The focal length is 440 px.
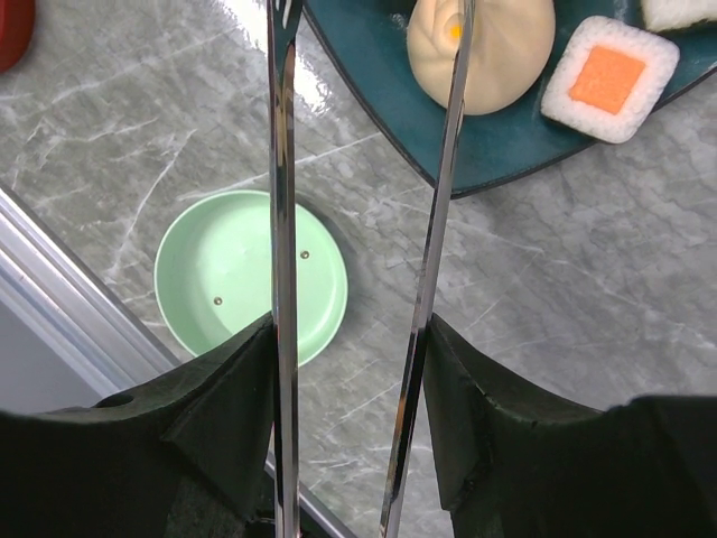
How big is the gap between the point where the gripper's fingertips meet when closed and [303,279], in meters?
0.131

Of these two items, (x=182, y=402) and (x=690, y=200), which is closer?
(x=182, y=402)

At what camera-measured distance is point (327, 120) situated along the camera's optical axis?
241 mm

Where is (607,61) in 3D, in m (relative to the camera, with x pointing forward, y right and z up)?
(0.171, 0.095, 0.081)

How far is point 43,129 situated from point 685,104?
1.211 feet

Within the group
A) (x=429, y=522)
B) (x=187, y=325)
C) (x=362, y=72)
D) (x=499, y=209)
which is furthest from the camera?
(x=429, y=522)

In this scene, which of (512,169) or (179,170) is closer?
(512,169)

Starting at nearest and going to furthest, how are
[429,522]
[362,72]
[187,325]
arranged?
[362,72], [187,325], [429,522]

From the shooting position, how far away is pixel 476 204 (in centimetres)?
24.2

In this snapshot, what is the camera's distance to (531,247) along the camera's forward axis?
244mm

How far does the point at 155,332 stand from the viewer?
33.6cm

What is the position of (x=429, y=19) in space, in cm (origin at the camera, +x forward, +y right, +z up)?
(17.8, 2.6, 10.0)

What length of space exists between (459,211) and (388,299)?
2.85 inches

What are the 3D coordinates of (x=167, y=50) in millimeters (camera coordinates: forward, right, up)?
(246, -112, 121)

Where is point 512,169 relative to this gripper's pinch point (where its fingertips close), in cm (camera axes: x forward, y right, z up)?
(6.0, 7.5, 6.5)

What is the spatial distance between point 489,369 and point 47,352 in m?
0.410

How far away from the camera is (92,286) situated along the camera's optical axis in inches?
13.04

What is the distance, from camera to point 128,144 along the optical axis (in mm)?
275

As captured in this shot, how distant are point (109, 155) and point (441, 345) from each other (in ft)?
0.880

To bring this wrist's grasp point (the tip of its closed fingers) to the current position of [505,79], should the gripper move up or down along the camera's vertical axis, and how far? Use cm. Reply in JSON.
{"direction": "up", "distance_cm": 9.3}

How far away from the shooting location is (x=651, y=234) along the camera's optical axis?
0.745 ft

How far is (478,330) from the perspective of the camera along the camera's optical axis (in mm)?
272

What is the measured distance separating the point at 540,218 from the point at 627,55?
0.289 ft

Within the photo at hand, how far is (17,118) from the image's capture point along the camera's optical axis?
0.940 ft

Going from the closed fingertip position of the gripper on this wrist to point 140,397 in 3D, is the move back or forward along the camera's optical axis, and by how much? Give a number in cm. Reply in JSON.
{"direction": "back", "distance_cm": 7.1}

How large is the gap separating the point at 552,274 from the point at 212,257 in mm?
202
